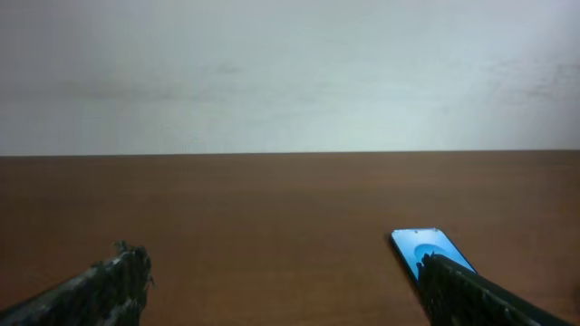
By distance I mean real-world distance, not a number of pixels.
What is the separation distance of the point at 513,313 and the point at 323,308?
0.267 m

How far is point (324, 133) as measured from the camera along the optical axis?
62.5 centimetres

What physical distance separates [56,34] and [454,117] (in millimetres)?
777

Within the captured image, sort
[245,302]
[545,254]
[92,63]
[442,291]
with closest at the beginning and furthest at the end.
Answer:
[442,291], [245,302], [545,254], [92,63]

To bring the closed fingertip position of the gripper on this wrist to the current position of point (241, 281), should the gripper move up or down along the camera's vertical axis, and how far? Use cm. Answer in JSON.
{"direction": "down", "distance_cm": 9.8}

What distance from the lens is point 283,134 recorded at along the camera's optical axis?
0.618 m

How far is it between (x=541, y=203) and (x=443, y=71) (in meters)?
0.294

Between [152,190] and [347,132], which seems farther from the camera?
[347,132]

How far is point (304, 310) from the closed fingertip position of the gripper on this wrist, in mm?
234

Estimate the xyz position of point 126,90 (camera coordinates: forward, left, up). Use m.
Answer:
(0.548, 0.307, 0.138)

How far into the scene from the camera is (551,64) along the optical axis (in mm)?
600

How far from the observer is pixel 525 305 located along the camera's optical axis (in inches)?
2.57

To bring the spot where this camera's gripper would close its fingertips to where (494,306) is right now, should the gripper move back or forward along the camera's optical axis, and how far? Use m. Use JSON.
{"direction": "back", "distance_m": 0.030}

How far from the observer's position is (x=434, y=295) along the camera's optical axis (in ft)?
0.291

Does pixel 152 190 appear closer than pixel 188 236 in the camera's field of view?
No

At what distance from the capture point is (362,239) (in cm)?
39.6

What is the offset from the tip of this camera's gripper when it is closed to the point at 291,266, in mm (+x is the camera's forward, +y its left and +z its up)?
(255, -2, -89)

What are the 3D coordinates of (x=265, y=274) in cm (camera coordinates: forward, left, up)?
(33.8, 2.8, -12.8)

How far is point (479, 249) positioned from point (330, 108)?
35.6cm

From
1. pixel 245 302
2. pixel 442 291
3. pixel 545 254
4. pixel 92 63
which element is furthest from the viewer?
pixel 92 63

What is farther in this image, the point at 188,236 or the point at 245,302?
the point at 188,236

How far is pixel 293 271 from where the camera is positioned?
344mm

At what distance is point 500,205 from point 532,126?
0.314 m

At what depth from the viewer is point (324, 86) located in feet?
1.900

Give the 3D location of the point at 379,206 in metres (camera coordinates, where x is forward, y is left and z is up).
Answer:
(0.466, -0.141, -0.068)

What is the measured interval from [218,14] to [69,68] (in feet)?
0.943

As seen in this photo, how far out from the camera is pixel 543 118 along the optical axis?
0.657m
